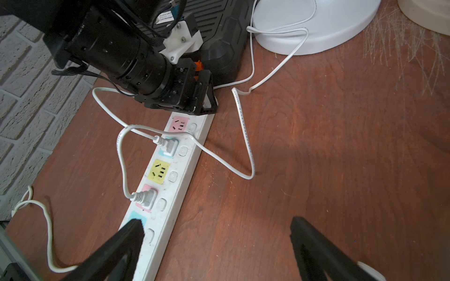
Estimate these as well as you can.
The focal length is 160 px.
How far off is the power strip at (168, 219) from whoever took this picture?
=> 9.1 inches
The gripper must shift which way to line up with the power strip at (168, 219), left or right?
=> left
